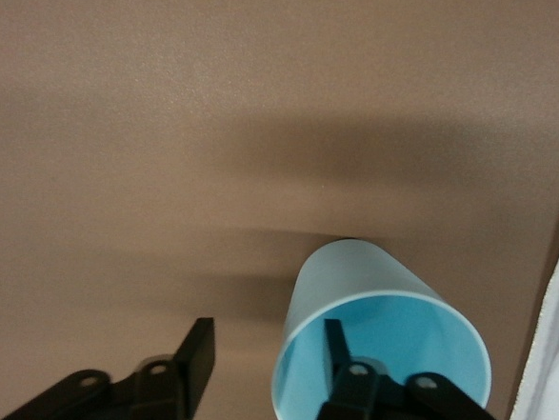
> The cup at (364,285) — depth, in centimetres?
12.0 cm
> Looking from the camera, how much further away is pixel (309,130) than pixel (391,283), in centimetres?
6.3 cm
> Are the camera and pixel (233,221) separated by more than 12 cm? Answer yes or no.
yes
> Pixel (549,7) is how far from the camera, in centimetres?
16.8 cm
